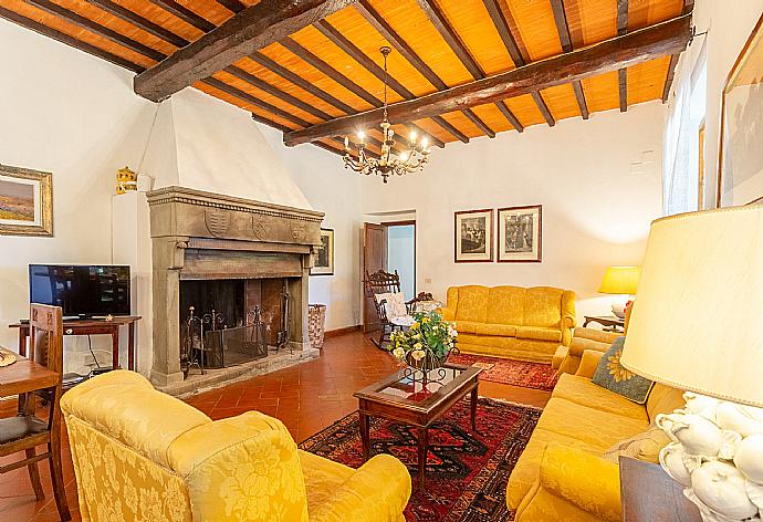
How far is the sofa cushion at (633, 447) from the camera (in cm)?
143.3
